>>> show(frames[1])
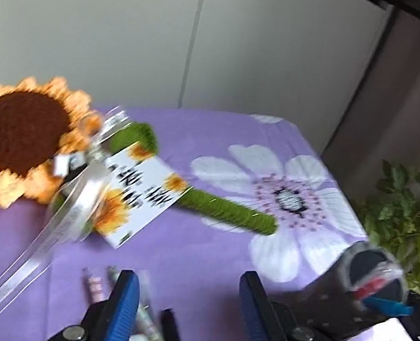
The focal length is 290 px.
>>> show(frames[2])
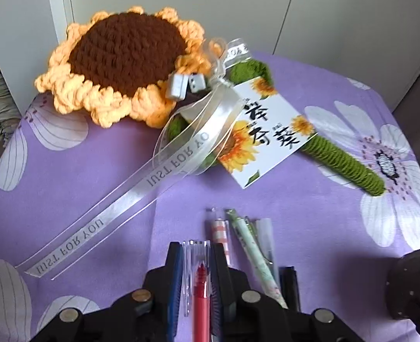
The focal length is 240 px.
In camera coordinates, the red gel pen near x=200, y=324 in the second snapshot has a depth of 0.10 m.
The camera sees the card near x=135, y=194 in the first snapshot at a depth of 0.29 m.
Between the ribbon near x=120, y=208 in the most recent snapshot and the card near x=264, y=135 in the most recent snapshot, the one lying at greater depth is the card.
